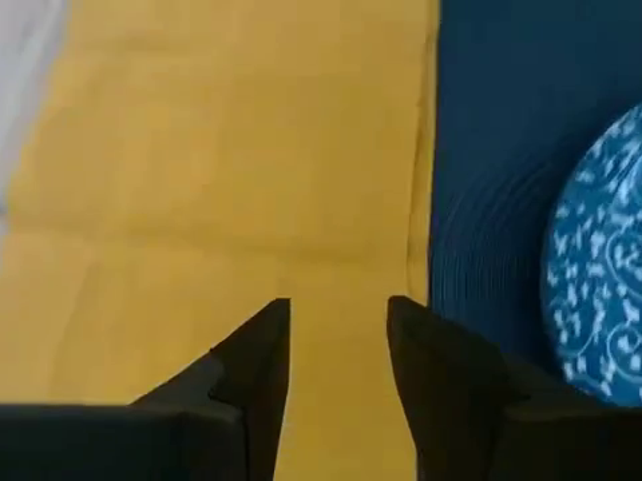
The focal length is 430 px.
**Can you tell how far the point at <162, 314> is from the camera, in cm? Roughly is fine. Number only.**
22

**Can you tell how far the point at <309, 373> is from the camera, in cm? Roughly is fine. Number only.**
20

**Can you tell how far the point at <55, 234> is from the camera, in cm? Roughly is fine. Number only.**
24

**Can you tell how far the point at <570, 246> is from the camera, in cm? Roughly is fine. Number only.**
19

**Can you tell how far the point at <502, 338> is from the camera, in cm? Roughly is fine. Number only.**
20

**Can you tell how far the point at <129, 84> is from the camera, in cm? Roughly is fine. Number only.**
25

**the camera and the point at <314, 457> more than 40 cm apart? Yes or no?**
no

